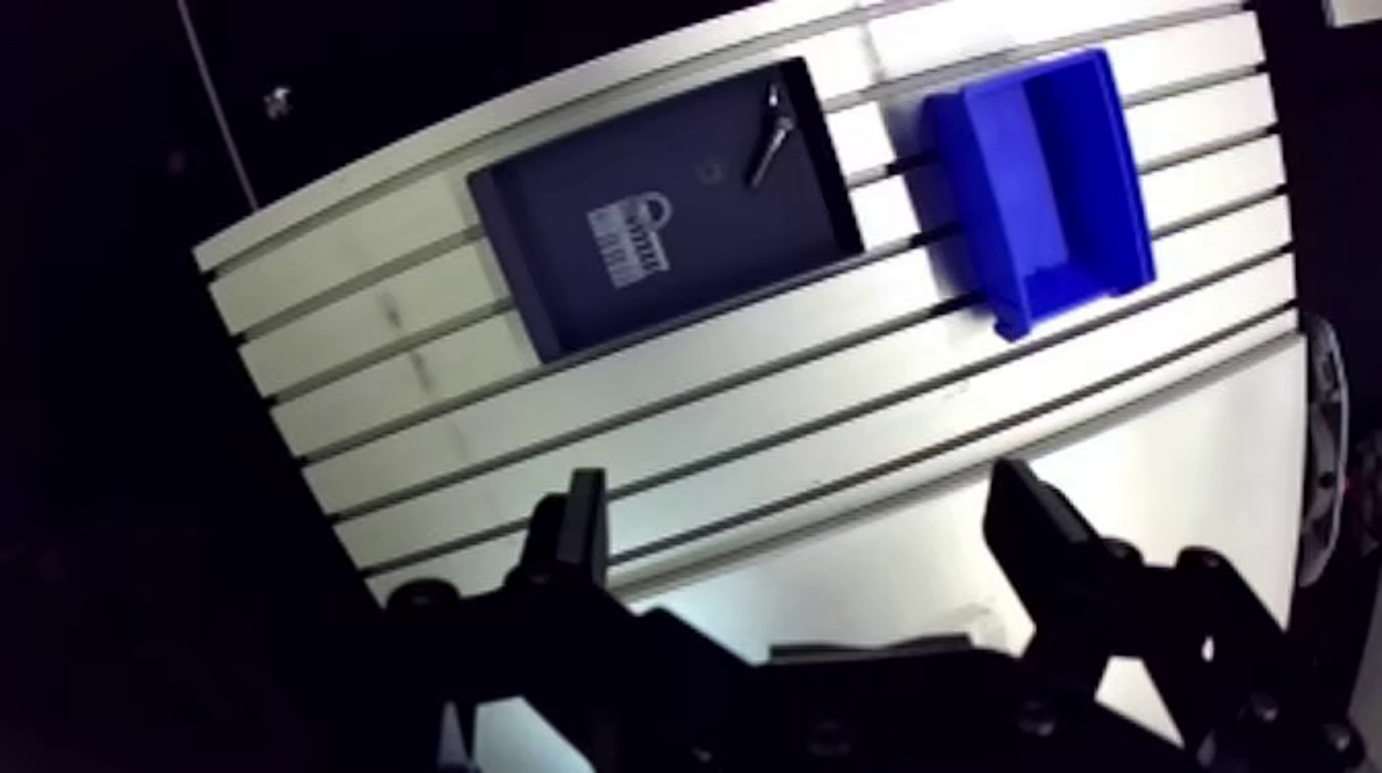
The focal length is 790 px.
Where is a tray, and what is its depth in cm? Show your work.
Pixel: (558, 278)
Endpoints: (501, 269), (833, 151)
Span in pixels = sqrt((833 - 501)^2 + (269 - 151)^2) = 352 px
Actual span ≈ 20.9 cm
Distance = focal length * actual span / span in pixels = 790 * 20.9 / 352 = 46.9 cm
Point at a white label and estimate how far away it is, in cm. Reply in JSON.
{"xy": [636, 233], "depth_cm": 47.6}
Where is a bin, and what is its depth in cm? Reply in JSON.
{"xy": [1037, 183], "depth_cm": 47.1}
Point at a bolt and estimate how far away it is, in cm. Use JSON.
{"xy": [774, 149], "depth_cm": 45.0}
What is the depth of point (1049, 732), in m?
0.076
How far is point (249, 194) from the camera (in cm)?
136.6
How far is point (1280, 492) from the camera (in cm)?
55.3
